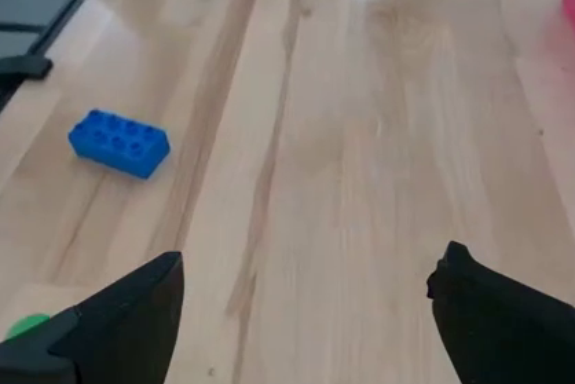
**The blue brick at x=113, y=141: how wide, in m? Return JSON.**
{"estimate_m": 0.035}

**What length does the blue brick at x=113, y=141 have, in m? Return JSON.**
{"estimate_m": 0.066}

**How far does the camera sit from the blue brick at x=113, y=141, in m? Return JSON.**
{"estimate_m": 0.299}

